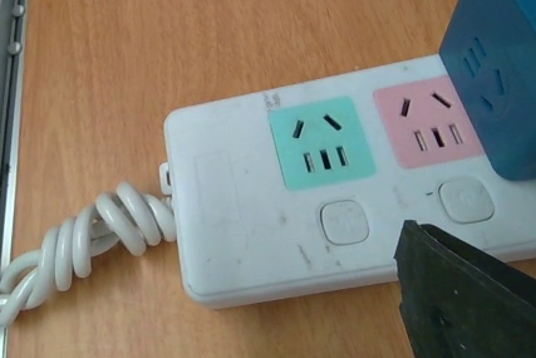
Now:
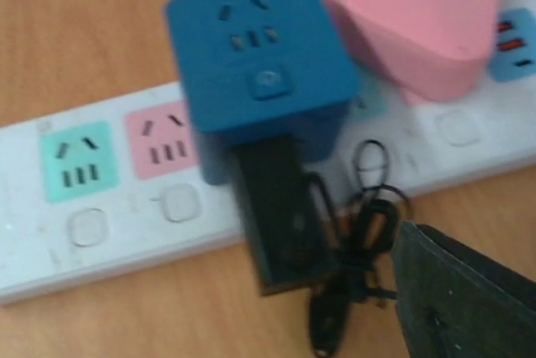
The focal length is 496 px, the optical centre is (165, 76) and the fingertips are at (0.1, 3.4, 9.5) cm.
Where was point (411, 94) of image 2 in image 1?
out of view
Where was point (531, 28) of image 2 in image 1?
out of view
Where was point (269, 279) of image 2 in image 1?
out of view
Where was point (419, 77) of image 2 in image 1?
out of view
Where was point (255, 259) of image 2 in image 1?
out of view
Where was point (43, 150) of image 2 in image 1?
[274, 127]
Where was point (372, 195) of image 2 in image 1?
out of view
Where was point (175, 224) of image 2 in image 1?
[460, 225]
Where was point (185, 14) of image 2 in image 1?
out of view
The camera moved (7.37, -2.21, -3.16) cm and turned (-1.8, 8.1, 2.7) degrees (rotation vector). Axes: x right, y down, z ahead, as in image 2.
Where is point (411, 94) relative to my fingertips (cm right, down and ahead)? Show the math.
Same point in image 1: out of view, so can't triangulate
Depth by eye ≈ 22.3 cm
Right of the camera = (x − centre x) × depth / focal length = (411 − 165) × 22.3 / 496 = 11.1 cm
Down from the camera = (y − centre y) × depth / focal length = (94 − 76) × 22.3 / 496 = 0.8 cm
From the fingertips = (right, down, depth) − fingertips = (11.1, 0.8, 22.3) − (0.1, 3.4, 9.5) = (11.0, -2.6, 12.8) cm
Between the fingers? no
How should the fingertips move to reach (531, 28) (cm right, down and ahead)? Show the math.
Same point in image 1: out of view, so can't triangulate
Depth by eye ≈ 23.0 cm
Right of the camera ≈ 17.2 cm
Down from the camera ≈ -2.3 cm
From the fingertips = (right, down, depth) − fingertips = (17.2, -2.3, 23.0) − (0.1, 3.4, 9.5) = (17.1, -5.7, 13.5) cm
Between the fingers? no
